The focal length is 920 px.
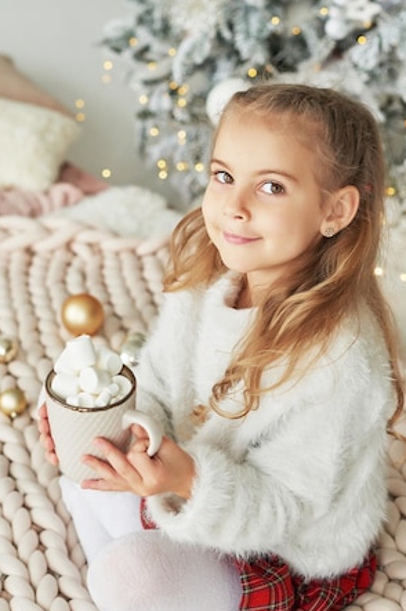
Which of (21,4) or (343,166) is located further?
(21,4)

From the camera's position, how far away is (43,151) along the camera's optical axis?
200cm

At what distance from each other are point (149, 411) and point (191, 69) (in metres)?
1.12

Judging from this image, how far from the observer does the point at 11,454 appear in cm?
128

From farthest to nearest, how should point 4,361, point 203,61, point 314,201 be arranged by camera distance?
point 203,61
point 4,361
point 314,201

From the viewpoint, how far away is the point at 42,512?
1178 mm

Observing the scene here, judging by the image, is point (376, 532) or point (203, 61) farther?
point (203, 61)

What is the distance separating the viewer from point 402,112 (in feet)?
6.56

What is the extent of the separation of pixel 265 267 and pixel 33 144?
45.1 inches

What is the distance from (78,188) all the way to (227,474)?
1193 millimetres

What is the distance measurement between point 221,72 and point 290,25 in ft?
0.60

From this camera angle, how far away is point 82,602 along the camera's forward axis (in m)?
1.07

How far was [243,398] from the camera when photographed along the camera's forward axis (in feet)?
3.27

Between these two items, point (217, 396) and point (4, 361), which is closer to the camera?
point (217, 396)

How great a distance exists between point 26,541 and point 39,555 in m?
0.03

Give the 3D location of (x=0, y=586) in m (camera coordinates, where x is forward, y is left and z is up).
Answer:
(1.08, 0.24, -0.33)

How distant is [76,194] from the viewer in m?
1.96

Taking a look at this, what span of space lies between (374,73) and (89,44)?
3.29ft

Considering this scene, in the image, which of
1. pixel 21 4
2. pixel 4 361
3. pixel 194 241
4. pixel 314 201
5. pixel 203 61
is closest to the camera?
pixel 314 201

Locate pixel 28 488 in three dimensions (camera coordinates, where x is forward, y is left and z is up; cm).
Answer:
(122, 23, -24)

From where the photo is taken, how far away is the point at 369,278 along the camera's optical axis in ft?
3.28

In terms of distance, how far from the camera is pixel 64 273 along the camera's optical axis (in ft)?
5.54

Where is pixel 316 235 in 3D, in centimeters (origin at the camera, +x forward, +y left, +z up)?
(97, -12, 7)
